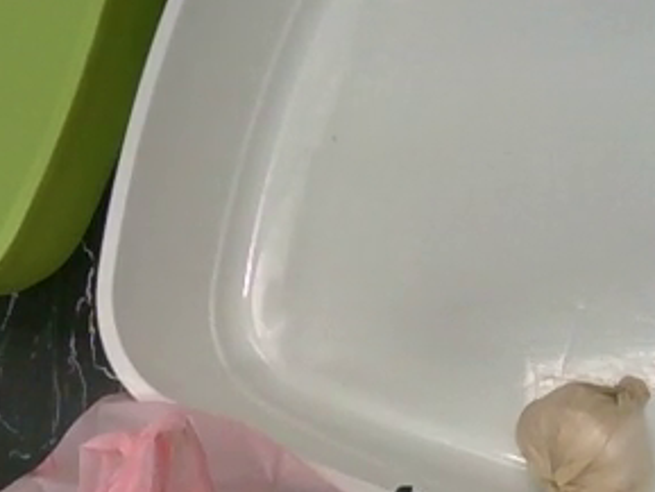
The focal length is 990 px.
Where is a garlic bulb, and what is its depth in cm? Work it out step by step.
Position in the image: (583, 425)
Endpoints: (523, 456), (650, 446)
Span in pixels = √((650 - 523)² + (456 - 446)²) = 127 px
True span ≈ 4.2 cm
Distance from the camera = focal length × true span / span in pixels = 990 × 4.2 / 127 = 32.7 cm
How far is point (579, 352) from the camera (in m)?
0.384
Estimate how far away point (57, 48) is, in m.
0.534
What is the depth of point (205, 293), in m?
0.452
